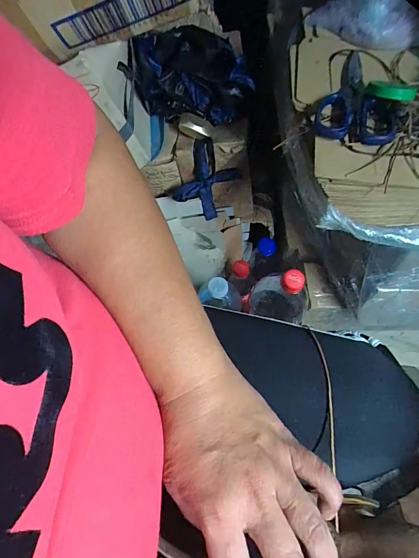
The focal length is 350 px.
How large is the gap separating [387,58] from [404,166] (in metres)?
0.215

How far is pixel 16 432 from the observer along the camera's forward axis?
121 mm

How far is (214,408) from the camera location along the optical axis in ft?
0.739

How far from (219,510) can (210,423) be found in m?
0.046

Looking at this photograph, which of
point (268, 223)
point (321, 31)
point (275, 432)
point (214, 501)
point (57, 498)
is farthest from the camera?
point (268, 223)

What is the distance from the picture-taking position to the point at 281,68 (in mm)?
466

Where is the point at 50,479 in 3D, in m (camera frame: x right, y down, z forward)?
(-0.063, 0.080, 0.138)

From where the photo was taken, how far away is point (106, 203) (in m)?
0.242

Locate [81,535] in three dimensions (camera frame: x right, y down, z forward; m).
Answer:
(-0.056, 0.112, 0.152)

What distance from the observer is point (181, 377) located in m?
0.229

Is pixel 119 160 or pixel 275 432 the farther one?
pixel 119 160

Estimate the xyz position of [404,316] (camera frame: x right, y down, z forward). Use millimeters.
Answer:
(291, 56, 519)

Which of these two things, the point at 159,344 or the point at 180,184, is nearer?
the point at 159,344

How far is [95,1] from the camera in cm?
36.3

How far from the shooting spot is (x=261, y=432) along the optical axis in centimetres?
22.5

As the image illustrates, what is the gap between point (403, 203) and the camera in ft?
1.179

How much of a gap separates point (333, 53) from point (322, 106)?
119 millimetres

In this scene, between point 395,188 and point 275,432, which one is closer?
point 275,432

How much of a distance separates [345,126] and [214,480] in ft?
1.190

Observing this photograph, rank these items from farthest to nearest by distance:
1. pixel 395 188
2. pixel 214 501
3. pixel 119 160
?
pixel 395 188, pixel 119 160, pixel 214 501

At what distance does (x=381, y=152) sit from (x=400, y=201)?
0.055 metres

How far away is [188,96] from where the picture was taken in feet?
1.724

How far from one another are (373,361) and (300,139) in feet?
0.836
